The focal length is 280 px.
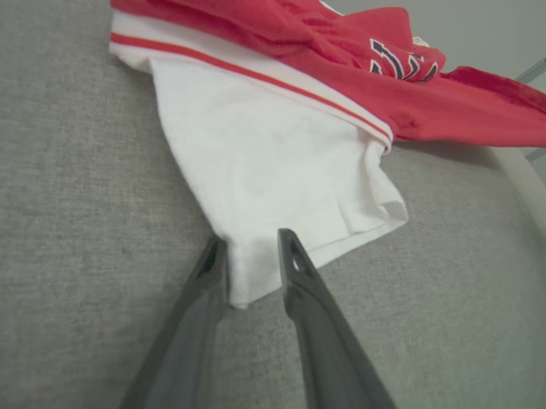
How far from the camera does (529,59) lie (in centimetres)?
89.2

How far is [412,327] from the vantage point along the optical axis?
0.145 meters

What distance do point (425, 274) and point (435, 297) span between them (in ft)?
0.047

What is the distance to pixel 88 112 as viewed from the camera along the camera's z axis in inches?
3.87

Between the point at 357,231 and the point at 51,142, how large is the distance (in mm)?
137

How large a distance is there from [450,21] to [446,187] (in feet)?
2.490

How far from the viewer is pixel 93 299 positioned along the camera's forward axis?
0.251 feet

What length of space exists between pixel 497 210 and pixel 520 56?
0.938 meters

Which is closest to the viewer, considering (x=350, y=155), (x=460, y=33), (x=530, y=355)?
(x=350, y=155)

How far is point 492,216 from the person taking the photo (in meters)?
0.261

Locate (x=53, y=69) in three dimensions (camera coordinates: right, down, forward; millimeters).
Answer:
(-80, -50, 99)

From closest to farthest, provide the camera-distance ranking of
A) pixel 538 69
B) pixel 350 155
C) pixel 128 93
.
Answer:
pixel 128 93
pixel 350 155
pixel 538 69

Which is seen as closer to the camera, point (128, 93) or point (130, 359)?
point (130, 359)

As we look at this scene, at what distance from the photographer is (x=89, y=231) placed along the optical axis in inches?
3.26

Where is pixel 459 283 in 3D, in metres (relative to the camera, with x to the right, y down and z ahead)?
(0.123, 0.052, 0.185)

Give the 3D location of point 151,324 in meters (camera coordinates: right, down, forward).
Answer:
(-0.037, 0.037, 0.082)

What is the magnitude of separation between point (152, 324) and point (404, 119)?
0.215 m

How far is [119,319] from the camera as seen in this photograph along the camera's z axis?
7.8 cm

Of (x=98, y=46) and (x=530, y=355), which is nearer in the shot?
(x=98, y=46)

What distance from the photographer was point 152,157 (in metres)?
0.104

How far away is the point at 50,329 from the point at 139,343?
0.077ft

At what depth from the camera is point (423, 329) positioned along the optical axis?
14.9 cm

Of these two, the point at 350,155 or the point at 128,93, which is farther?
the point at 350,155
